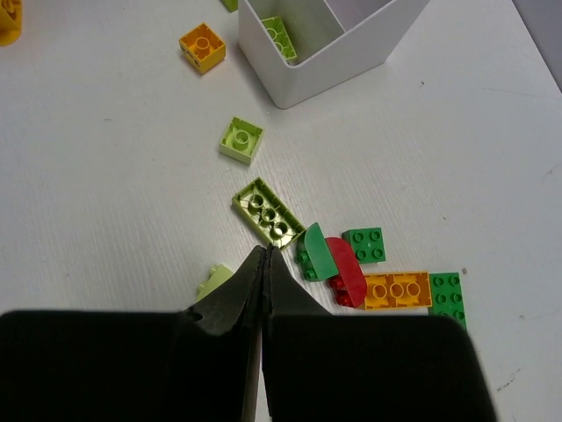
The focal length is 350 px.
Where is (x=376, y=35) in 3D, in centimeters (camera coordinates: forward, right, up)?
(30.0, 8.4, 15.9)

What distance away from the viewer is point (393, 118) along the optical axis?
1.201 feet

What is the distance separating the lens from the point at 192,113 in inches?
13.20

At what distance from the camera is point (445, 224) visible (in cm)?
34.9

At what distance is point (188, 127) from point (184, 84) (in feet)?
0.152

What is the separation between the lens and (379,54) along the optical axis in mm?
346

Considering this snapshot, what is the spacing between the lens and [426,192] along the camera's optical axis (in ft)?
1.161

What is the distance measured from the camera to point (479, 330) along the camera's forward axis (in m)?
0.332

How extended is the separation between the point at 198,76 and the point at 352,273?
0.800 ft

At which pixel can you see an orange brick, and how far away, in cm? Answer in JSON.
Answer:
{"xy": [395, 290], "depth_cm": 31.5}

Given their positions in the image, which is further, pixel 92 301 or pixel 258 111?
pixel 258 111

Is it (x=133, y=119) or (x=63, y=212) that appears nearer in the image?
(x=63, y=212)

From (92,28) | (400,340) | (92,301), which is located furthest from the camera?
(92,28)

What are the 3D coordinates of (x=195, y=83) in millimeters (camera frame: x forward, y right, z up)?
(342, -86, 133)

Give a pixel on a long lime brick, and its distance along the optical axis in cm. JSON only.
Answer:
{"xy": [266, 211], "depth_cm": 31.2}

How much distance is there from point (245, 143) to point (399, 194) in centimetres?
16.3

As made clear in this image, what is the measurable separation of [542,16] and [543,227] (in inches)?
9.91

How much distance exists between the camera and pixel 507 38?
410 millimetres

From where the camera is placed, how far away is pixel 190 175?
323mm
